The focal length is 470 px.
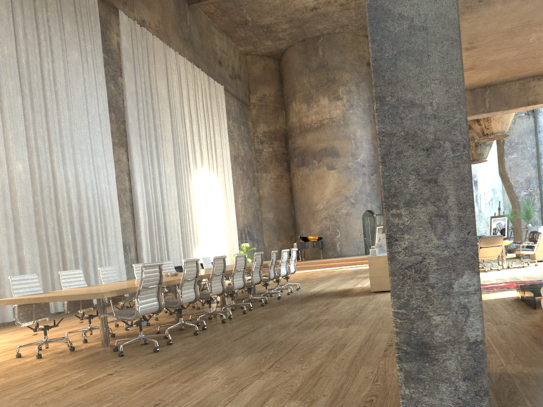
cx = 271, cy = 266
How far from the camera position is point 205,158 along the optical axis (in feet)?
61.8

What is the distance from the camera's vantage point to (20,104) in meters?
10.2

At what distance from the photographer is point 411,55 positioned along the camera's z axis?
2390mm

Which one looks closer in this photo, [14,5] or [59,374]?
[59,374]

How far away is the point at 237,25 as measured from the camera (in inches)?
851

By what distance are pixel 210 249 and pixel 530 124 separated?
11908 millimetres

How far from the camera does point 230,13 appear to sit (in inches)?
806

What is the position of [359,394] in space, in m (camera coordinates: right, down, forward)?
(0.60, 0.87, 3.16)

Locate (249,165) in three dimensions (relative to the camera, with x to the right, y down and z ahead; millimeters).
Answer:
(-1139, -5224, 24118)

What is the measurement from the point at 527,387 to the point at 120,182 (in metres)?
12.7

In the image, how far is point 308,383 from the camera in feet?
11.6

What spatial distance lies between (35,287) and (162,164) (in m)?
10.3

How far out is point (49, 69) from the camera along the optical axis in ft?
36.4

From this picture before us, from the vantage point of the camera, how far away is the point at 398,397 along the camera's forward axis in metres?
3.04

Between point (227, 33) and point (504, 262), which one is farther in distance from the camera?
point (227, 33)

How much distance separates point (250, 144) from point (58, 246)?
50.4 feet

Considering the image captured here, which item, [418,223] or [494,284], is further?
[494,284]

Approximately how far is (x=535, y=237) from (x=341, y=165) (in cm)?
1303

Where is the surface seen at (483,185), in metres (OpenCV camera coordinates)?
(10.00, -3.83, 21.95)

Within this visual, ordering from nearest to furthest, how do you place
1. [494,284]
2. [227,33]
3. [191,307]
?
[494,284], [191,307], [227,33]

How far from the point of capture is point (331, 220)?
23.8 m

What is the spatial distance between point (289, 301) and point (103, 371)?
504 cm

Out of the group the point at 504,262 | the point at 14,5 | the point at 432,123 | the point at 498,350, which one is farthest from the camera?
the point at 504,262
